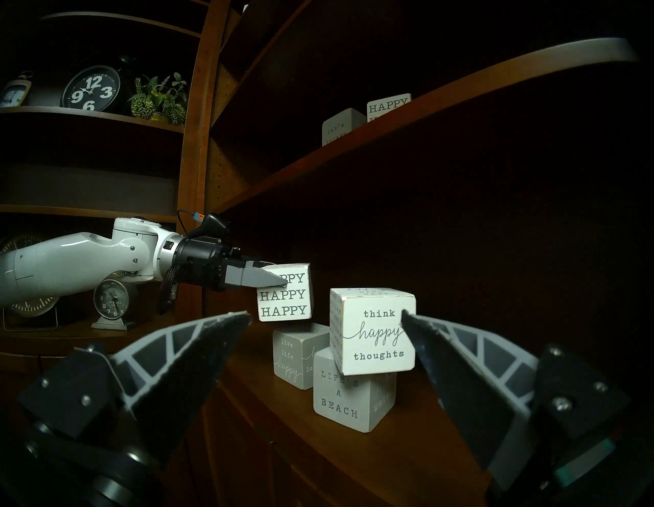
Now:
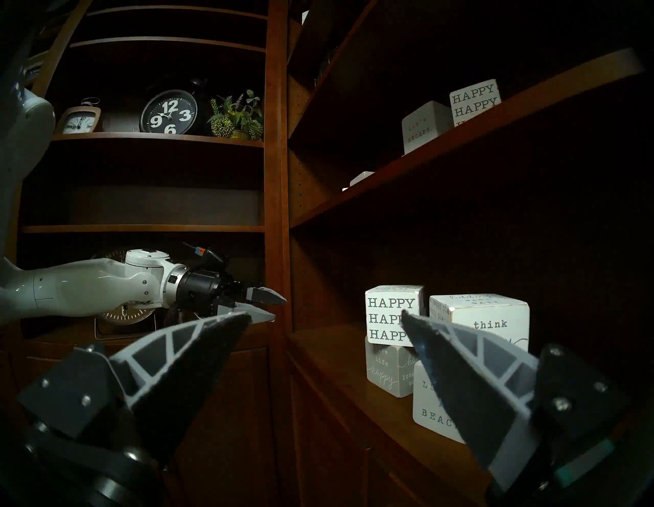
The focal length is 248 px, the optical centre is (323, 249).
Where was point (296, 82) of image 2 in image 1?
[226, 71]
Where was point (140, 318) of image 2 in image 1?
[43, 311]
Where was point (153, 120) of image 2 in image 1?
[75, 95]
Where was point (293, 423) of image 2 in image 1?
[204, 425]
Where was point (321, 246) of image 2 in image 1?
[238, 242]
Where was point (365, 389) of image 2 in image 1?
[272, 384]
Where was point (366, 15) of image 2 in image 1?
[297, 15]
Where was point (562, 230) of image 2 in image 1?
[458, 236]
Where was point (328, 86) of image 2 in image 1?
[254, 79]
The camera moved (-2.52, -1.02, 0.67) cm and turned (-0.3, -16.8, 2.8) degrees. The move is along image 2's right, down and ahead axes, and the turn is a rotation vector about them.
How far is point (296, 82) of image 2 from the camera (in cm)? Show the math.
Same point in image 1: (226, 71)
Lens distortion: too large to triangulate
Depth by eye ≈ 74.1 cm
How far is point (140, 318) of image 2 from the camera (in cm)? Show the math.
Same point in image 1: (43, 311)
Lens distortion: too large to triangulate
Depth by eye ≈ 65.7 cm
